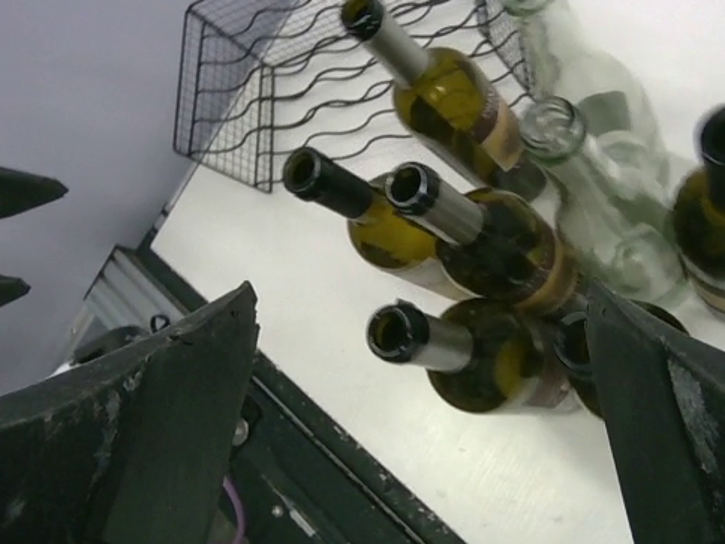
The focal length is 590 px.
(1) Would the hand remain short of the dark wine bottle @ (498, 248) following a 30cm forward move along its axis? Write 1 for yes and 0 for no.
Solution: 0
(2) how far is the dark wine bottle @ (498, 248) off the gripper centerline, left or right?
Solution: Right by 4.0cm
